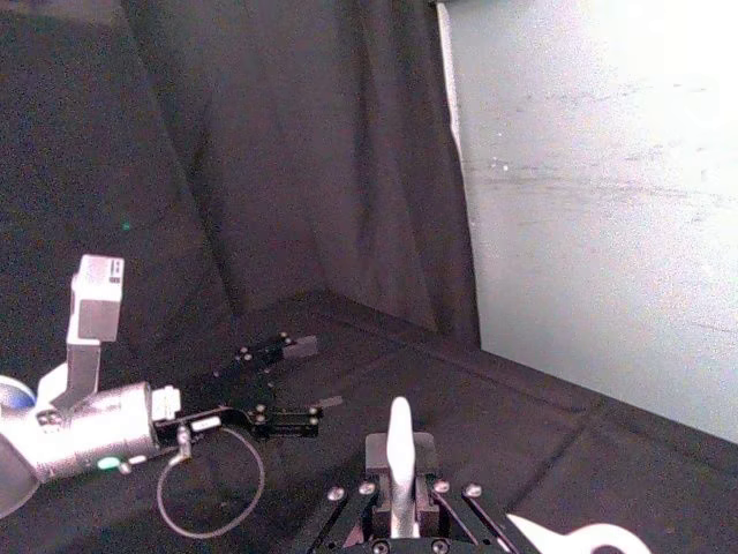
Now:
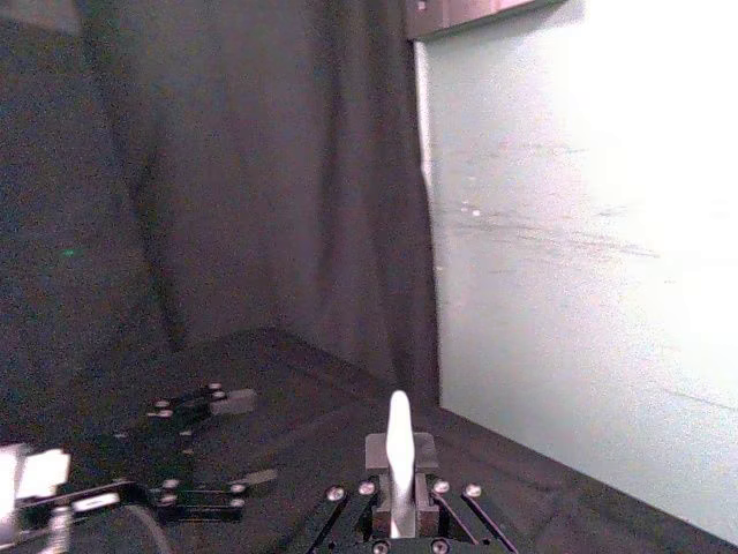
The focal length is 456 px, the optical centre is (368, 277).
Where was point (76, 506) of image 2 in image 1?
[192, 426]
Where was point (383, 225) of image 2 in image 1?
[417, 186]
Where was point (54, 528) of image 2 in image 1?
[180, 441]
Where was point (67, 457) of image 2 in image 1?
[179, 391]
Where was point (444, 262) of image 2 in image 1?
[477, 217]
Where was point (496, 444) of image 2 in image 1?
[530, 376]
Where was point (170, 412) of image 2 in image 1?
[250, 356]
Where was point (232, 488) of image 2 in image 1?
[308, 411]
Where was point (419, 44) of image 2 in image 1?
[440, 5]
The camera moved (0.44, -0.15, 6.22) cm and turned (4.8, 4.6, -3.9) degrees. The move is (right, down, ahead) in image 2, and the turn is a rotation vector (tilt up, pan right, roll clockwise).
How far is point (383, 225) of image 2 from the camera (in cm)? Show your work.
In image 1: (417, 186)
Lens distortion: small
Without the rotation = (417, 186) rotated by (-4.8, -4.6, 3.9) degrees = (384, 228)
Parallax in y = 228 - 225 = 3 px, too small to triangulate
Depth ≈ 84.9 cm
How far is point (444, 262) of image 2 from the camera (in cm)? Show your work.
In image 1: (477, 217)
Lens distortion: small
Without the rotation = (477, 217) rotated by (-4.8, -4.6, 3.9) degrees = (441, 262)
Parallax in x = 441 - 444 = -3 px, too small to triangulate
Depth ≈ 87.5 cm
